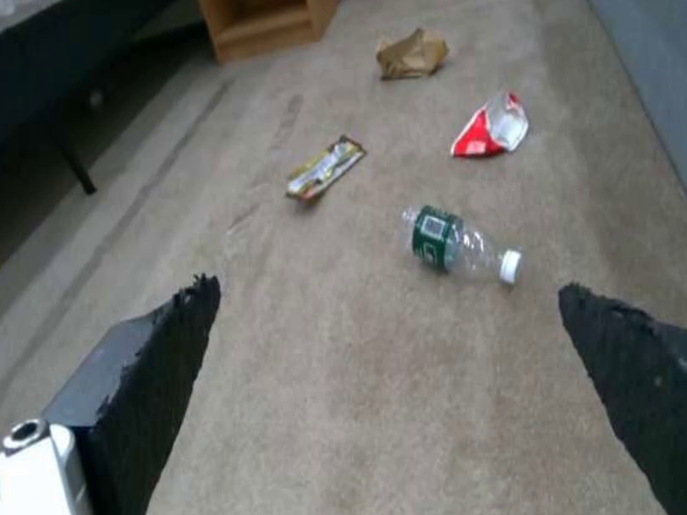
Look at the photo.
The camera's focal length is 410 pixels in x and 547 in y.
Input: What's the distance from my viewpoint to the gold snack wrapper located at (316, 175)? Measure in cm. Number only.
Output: 83.4
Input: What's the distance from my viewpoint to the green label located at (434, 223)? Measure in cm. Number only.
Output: 57.5
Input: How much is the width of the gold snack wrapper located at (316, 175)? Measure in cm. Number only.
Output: 6.5
